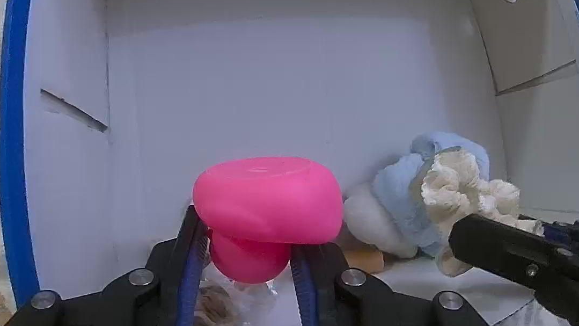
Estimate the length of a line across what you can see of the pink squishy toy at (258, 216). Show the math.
Actual size ≈ 4.1 cm
Edges: (210, 232), (339, 191)
Apparent size = sqrt((339 - 210)^2 + (232 - 191)^2) = 135 px
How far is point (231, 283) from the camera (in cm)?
14.5
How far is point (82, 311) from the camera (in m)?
0.068
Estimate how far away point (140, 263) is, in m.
0.188
